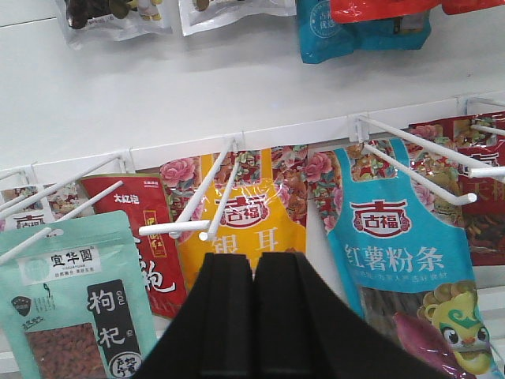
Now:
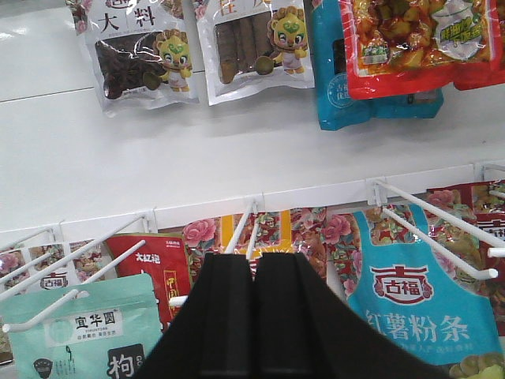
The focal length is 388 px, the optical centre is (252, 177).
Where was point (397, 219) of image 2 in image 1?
[378, 154]
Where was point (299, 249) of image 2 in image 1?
[280, 188]
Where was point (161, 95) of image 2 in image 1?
[130, 24]
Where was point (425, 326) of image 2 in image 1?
[402, 257]
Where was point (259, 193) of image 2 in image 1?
[240, 131]
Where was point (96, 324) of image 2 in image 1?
[73, 261]
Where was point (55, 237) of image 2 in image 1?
[28, 179]
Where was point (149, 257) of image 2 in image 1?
[128, 197]
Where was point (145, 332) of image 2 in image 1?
[124, 267]
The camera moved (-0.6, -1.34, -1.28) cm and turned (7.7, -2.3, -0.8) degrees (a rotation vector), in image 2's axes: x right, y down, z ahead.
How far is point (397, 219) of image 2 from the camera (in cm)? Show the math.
In image 1: (378, 154)
Lens distortion: small
Without the rotation = (378, 154) rotated by (-7.7, 2.3, 0.8) degrees = (396, 208)
Shift in y = 208 − 219 = -11 px
Pixels from centre = 208 − 177 = 31 px
Depth = (focal length × move down − pixels from centre × move ahead) ÷ shift = (388 × (-1.34) − 31 × (-1.28)) ÷ (-11) = (-519.92 − (-39.68)) ÷ (-11) = -480.24 ÷ (-11) = 43.7 cm
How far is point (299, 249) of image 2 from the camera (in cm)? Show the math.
In image 1: (280, 188)
Lens distortion: small
Without the rotation = (280, 188) rotated by (-7.7, 2.3, 0.8) degrees = (296, 241)
Shift in y = 241 − 249 = -8 px, too small to triangulate
Estimated depth ≈ 52.0 cm
